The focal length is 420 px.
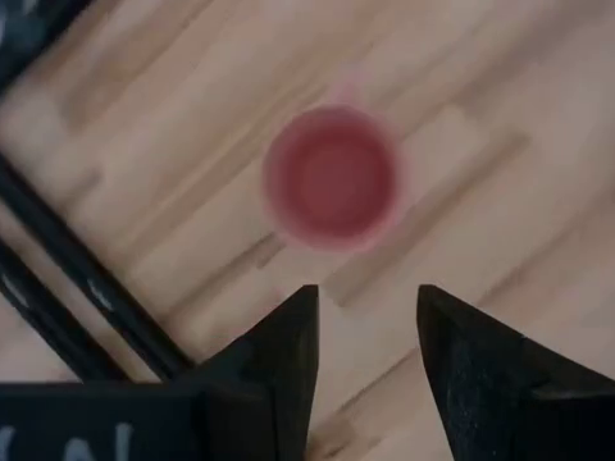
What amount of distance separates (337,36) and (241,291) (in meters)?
0.222

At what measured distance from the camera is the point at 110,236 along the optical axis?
14.56 inches

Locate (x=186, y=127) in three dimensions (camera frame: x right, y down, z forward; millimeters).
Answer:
(-99, -85, 349)

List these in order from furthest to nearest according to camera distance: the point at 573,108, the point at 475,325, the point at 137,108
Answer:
the point at 137,108 > the point at 573,108 > the point at 475,325

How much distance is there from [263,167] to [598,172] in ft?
0.878

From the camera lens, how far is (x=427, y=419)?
352mm

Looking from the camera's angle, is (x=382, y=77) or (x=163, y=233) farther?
(x=163, y=233)

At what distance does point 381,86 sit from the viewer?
1.066 ft

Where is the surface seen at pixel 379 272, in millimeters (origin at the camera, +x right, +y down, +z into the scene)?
(61, 35, 342)

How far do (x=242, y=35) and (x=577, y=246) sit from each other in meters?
0.318

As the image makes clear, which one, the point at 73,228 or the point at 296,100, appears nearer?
the point at 296,100

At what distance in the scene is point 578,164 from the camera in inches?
12.25

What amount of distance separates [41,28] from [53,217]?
15.1 cm

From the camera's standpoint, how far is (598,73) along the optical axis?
0.990ft

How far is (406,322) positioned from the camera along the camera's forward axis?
1.130ft

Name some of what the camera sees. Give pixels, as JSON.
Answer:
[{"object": "pink mug", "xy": [333, 176]}]

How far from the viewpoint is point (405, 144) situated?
0.328 m

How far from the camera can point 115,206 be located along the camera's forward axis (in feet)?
1.201
